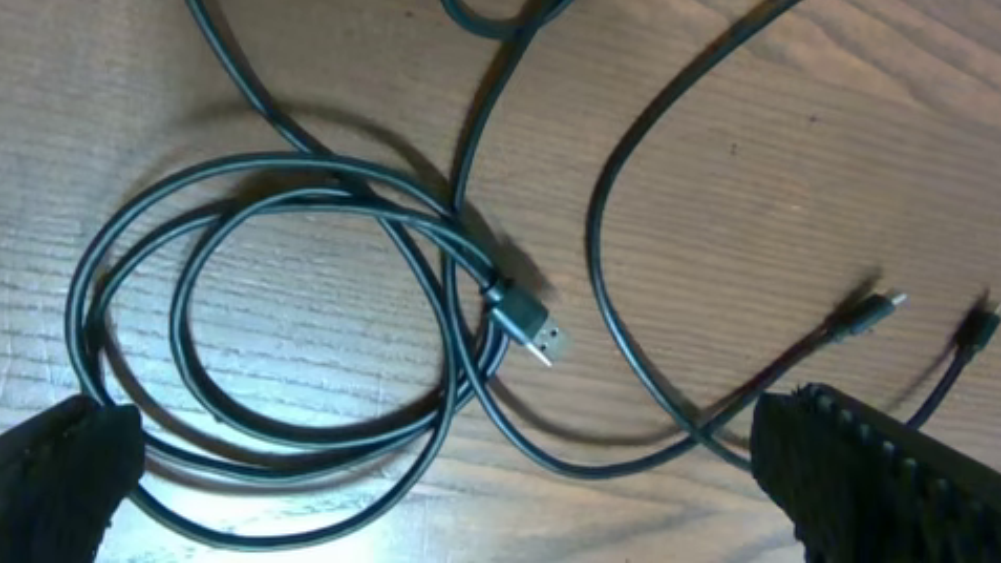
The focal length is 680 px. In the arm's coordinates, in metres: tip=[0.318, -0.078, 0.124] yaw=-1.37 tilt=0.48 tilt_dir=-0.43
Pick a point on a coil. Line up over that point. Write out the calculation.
Coil: pixel (273, 330)
Going straight down, the gripper lands at: (322, 257)
Error right in the image: about -0.015 m
Error up in the image: about -0.023 m
Image right, in the arm's axes = (cos(yaw), sin(yaw)) = (cos(-1.37), sin(-1.37)) = (0.199, -0.980)
Image up, in the arm's axes = (-sin(yaw), cos(yaw)) = (0.980, 0.199)
Move = error right * image right + error up * image up = -0.015 * (0.199, -0.980) + (-0.023) * (0.980, 0.199) = (-0.026, 0.010) m
New position = tip + move = (0.318, -0.078) + (-0.026, 0.010) = (0.292, -0.068) m
Distance to move = sqrt((-0.026)^2 + 0.010^2) = 0.028 m
Lined up already (within 0.02 m)? 0.028 >= 0.02, so no
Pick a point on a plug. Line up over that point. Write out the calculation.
Plug: pixel (529, 322)
Going straight down, the gripper lands at: (322, 257)
Error right in the image: about 0.069 m
Error up in the image: about -0.023 m
Image right, in the arm's axes = (cos(yaw), sin(yaw)) = (cos(-1.37), sin(-1.37)) = (0.199, -0.980)
Image up, in the arm's axes = (-sin(yaw), cos(yaw)) = (0.980, 0.199)
Move = error right * image right + error up * image up = 0.069 * (0.199, -0.980) + (-0.023) * (0.980, 0.199) = (-0.009, -0.072) m
New position = tip + move = (0.318, -0.078) + (-0.009, -0.072) = (0.309, -0.150) m
Distance to move = sqrt((-0.009)^2 + (-0.072)^2) = 0.073 m
Lined up already (within 0.02 m)? 0.073 >= 0.02, so no
